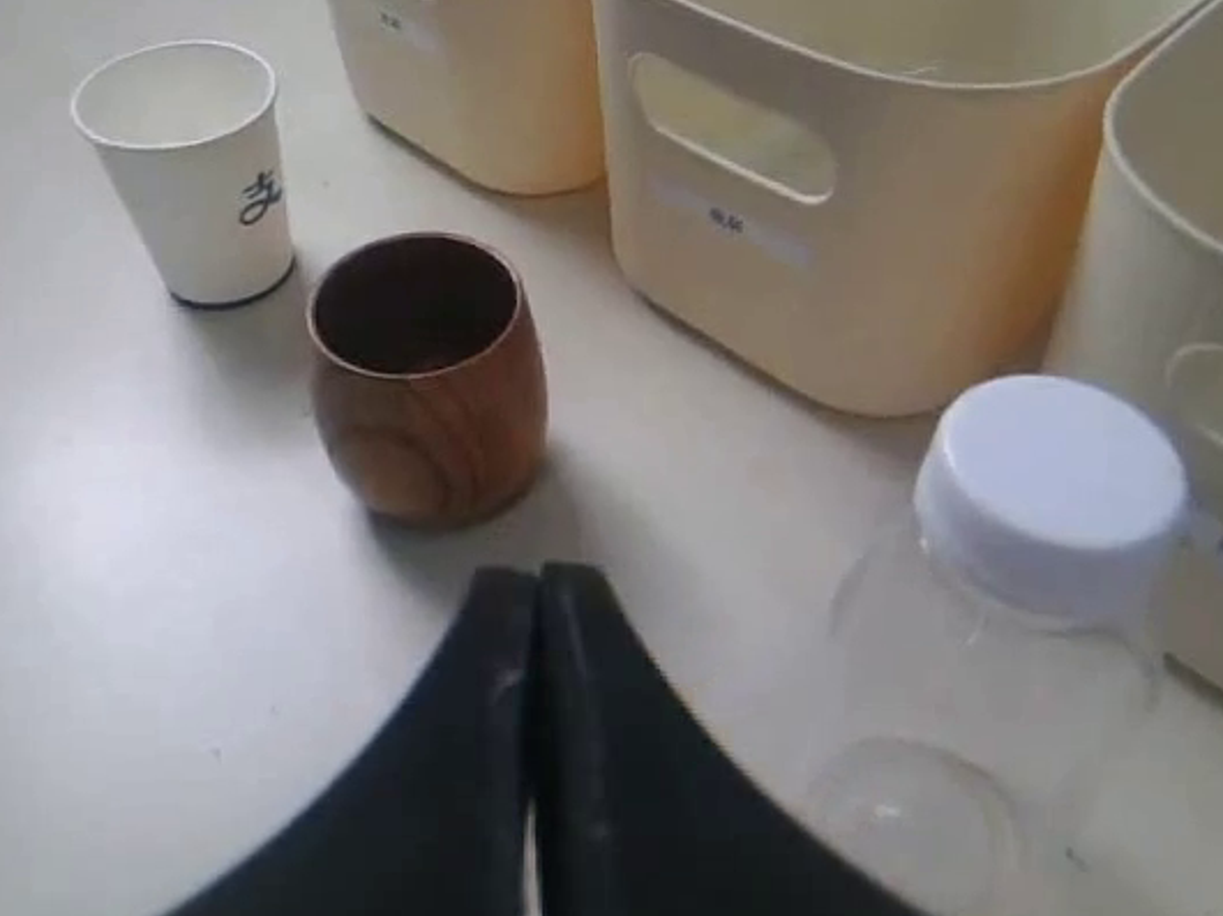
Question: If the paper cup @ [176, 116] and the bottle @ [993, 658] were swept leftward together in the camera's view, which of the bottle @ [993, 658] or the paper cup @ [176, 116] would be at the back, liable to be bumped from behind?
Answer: the bottle

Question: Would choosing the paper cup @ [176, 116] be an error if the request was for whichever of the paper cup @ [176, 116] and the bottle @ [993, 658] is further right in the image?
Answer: yes

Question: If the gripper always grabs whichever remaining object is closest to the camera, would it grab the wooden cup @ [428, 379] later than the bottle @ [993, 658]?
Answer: yes

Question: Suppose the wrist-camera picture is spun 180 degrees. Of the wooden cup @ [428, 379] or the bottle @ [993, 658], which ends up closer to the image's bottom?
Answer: the wooden cup

